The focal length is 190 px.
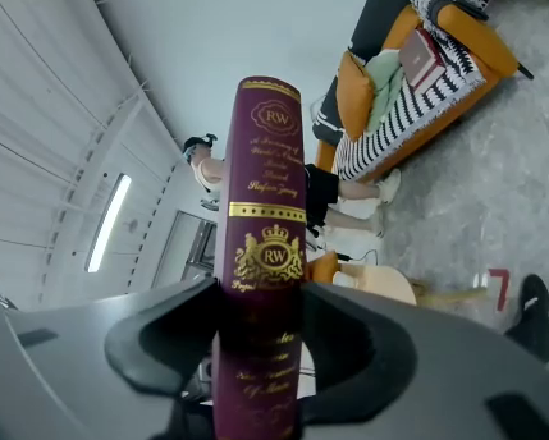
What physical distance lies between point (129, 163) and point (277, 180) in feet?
10.175

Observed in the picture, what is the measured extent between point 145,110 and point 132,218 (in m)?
1.768

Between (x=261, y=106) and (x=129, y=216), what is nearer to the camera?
(x=261, y=106)

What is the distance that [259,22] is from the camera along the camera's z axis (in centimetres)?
92.6

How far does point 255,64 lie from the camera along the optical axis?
130.8cm

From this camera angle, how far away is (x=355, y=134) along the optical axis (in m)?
1.032

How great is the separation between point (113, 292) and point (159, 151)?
8.688ft

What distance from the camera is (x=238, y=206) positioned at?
0.305 ft

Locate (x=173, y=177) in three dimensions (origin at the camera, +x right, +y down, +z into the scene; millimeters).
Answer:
(-2096, -851, 3630)

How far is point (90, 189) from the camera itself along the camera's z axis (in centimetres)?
152.4

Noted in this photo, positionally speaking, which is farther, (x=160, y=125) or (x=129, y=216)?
(x=129, y=216)

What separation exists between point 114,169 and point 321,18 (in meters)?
2.785

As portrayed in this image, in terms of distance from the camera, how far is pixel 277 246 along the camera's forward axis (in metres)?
0.095

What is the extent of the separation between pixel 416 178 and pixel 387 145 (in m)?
0.383

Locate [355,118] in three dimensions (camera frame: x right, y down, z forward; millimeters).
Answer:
(455, -548, 936)

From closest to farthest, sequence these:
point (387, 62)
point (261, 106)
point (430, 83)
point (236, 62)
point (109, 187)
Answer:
point (261, 106), point (430, 83), point (387, 62), point (236, 62), point (109, 187)

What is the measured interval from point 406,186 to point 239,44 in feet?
5.458

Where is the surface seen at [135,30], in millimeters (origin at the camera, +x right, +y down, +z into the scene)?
(-1252, -1668, 971)

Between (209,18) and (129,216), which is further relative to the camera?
(129,216)

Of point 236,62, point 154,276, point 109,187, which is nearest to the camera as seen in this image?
point 236,62

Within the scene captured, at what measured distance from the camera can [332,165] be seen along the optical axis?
6.246ft

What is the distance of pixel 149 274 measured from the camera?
337.5 centimetres

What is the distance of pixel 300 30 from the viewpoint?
0.933 m
